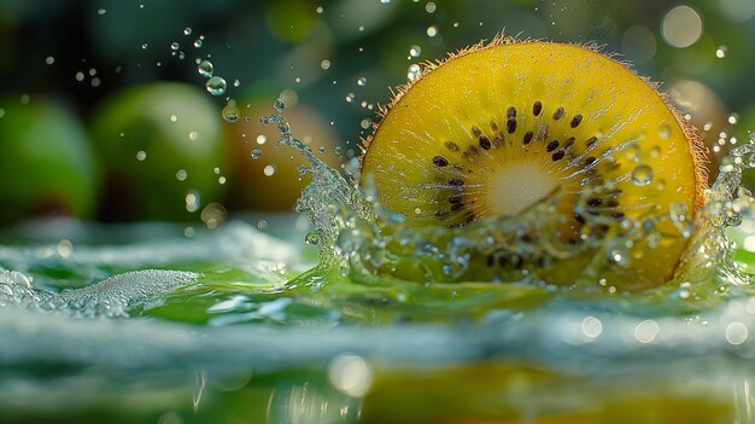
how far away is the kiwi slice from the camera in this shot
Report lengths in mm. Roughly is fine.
About 248mm
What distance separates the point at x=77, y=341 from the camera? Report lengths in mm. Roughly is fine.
About 190mm
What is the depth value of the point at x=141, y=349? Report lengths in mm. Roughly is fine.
About 187mm
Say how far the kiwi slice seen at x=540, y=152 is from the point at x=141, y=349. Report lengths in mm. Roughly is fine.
About 88mm
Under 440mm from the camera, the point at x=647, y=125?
Yep
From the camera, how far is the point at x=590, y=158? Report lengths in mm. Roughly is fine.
About 245mm
